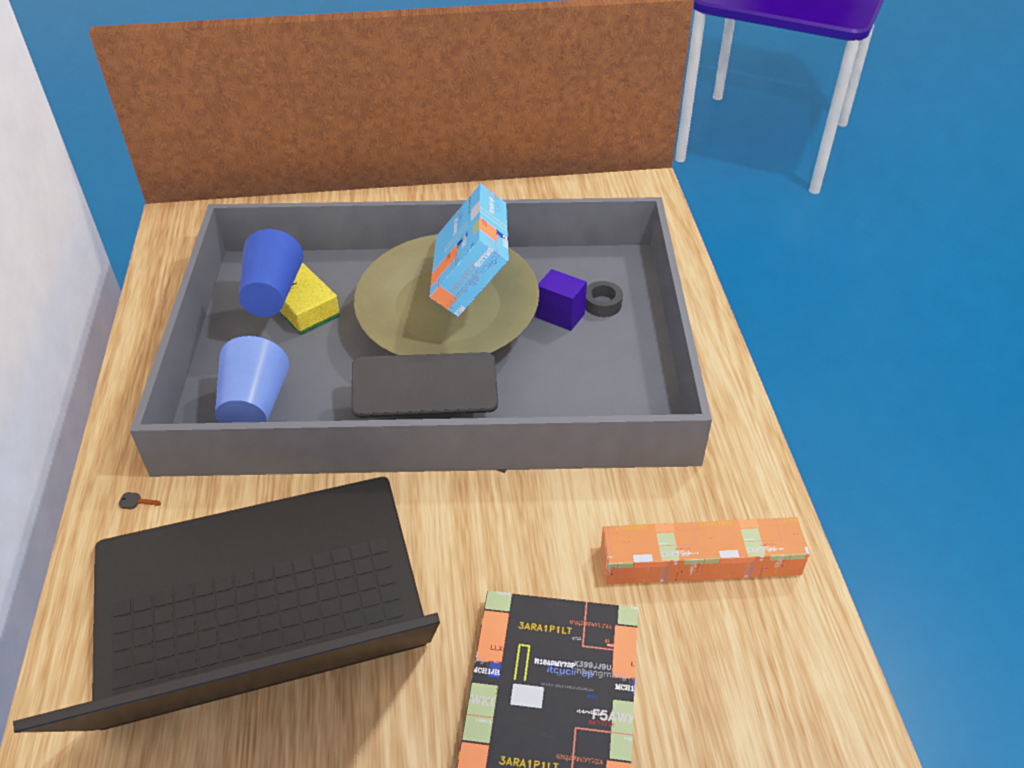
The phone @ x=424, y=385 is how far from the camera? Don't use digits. One hundred six centimetres
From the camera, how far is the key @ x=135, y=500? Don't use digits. One hundred one centimetres
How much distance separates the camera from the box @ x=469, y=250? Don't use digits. One hundred four centimetres
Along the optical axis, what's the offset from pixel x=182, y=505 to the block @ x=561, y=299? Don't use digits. Sixteen centimetres
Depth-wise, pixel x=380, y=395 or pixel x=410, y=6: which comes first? Pixel x=380, y=395
